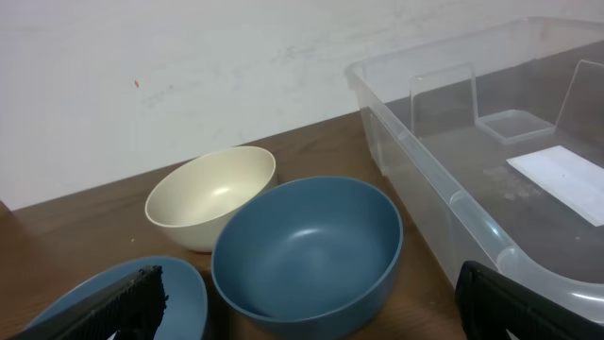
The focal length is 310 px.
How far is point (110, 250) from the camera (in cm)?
42.0
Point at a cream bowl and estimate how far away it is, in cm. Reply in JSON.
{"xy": [200, 195], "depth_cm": 45.2}
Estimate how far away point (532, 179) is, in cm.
33.7
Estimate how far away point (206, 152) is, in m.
0.607
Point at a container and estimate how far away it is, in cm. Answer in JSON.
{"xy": [483, 97], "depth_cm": 45.4}
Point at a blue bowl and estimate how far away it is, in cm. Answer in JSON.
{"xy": [305, 259], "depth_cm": 32.5}
